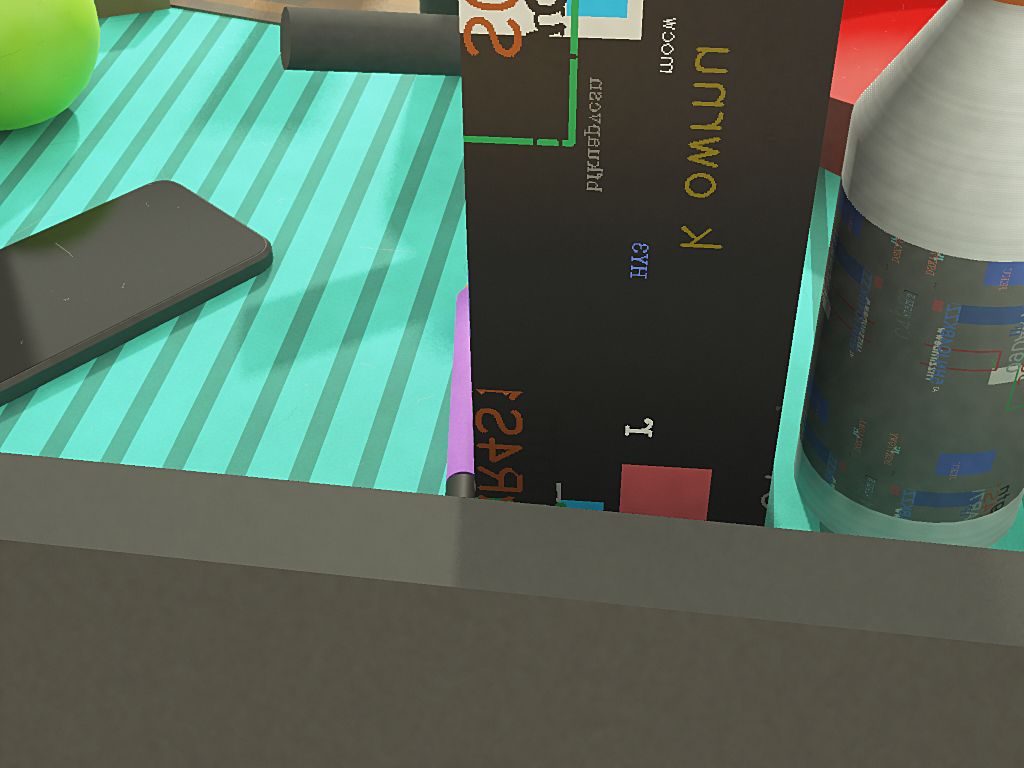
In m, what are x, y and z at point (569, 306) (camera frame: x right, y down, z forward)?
(0.011, -0.014, 0.258)

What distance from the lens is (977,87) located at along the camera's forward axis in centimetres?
30.9

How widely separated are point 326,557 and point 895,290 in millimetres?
173

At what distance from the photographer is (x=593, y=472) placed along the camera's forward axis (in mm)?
284

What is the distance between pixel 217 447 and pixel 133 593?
194mm

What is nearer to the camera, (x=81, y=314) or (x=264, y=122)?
(x=81, y=314)

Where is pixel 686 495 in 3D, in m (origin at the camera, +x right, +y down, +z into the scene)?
(0.036, 0.023, 0.286)

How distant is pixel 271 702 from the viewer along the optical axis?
0.802ft

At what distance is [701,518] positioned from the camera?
0.950ft

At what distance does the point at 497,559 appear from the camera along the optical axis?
0.223 meters

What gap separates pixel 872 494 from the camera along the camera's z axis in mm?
375

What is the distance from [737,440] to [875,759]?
69mm

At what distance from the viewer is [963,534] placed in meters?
0.379

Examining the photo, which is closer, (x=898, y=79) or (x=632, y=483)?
(x=632, y=483)

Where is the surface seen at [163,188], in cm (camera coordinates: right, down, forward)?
(-13.0, -7.3, 52.1)

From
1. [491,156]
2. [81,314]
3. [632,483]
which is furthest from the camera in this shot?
[81,314]

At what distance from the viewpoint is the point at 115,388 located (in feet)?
1.457

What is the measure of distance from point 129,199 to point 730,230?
0.327m

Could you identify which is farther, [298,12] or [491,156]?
[298,12]

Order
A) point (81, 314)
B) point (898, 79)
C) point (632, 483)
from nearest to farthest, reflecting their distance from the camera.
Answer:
point (632, 483)
point (898, 79)
point (81, 314)

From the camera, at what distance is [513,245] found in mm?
251

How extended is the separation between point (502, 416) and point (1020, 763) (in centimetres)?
11.3

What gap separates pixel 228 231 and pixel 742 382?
27.9cm
